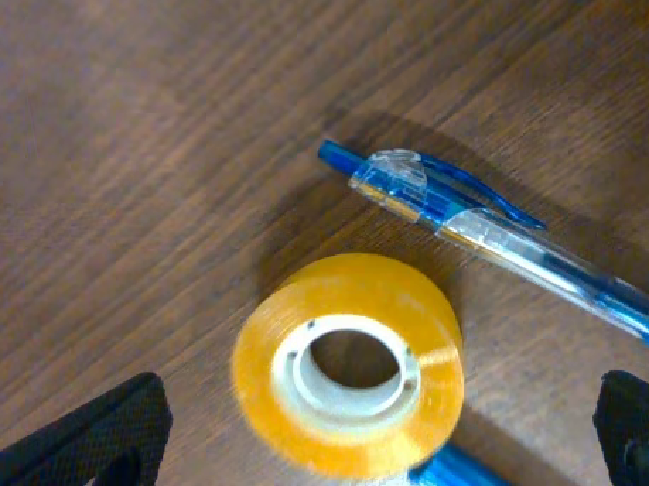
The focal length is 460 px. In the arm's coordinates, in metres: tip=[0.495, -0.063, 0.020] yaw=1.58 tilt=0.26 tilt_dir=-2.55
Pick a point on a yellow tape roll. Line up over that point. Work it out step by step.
Yellow tape roll: at (357, 434)
Spot straight below the gripper: (392, 359)
Gap right in the image ≈ -0.008 m
Gap up in the image ≈ -0.020 m
Image right, in the arm's axes = (cos(yaw), sin(yaw)) = (cos(1.58), sin(1.58)) = (-0.009, 1.000)
Image up, in the arm's axes = (-sin(yaw), cos(yaw)) = (-1.000, -0.009)
Move = gap right × image right + gap up × image up = -0.008 × (-0.009, 1.000) + (-0.020) × (-1.000, -0.009) = (0.020, -0.008) m
Goal = tip + move = (0.495, -0.063) + (0.020, -0.008) = (0.515, -0.071) m
Length of the move = √(0.020² + (-0.008)²) = 0.022 m
Lined up to begin with (within 0.02 m)? 0.022 ≥ 0.02, so no
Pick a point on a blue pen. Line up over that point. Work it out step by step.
Blue pen: at (407, 181)
Spot straight below the gripper: (392, 359)
Gap right in the image ≈ 0.002 m
Gap up in the image ≈ 0.041 m
Image right, in the arm's axes = (cos(yaw), sin(yaw)) = (cos(1.58), sin(1.58)) = (-0.009, 1.000)
Image up, in the arm's axes = (-sin(yaw), cos(yaw)) = (-1.000, -0.009)
Move = gap right × image right + gap up × image up = 0.002 × (-0.009, 1.000) + 0.041 × (-1.000, -0.009) = (-0.041, 0.002) m
Goal = tip + move = (0.495, -0.063) + (-0.041, 0.002) = (0.454, -0.061) m
Length of the move = √((-0.041)² + 0.002²) = 0.041 m
Lined up to begin with (within 0.02 m)? 0.041 ≥ 0.02, so no
